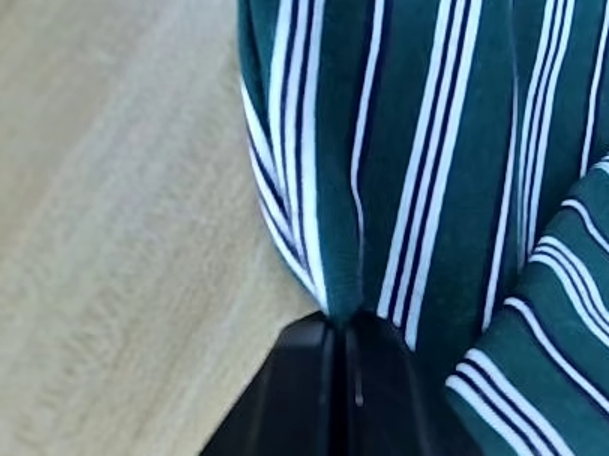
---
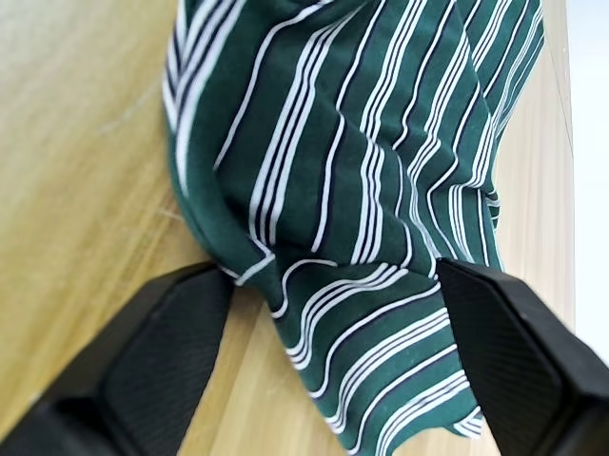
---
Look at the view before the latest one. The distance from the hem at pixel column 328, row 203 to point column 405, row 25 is 50 millimeters.
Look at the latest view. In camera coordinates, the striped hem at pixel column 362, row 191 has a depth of 113 millimeters.
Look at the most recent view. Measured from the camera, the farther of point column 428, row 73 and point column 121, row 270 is point column 428, row 73.
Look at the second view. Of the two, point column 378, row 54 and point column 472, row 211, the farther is point column 472, row 211.
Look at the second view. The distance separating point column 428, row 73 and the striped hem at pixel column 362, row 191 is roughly 97 millimeters.
